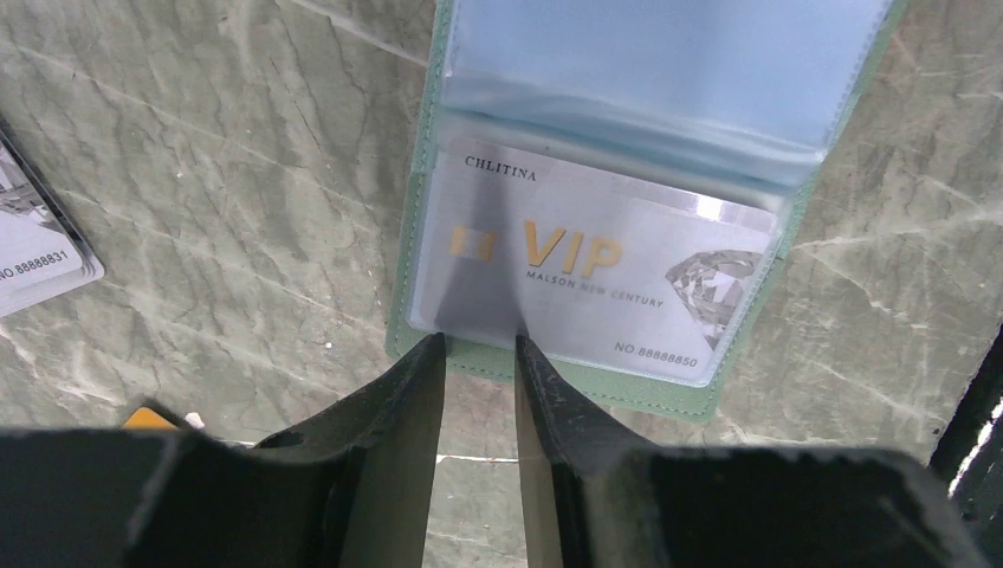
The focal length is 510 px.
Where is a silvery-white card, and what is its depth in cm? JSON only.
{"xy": [594, 259], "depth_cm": 13.6}
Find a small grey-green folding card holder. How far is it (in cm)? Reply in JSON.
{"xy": [632, 118], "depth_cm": 12.2}
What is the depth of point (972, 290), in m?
0.15
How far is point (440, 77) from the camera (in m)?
0.12
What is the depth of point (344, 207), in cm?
14.3
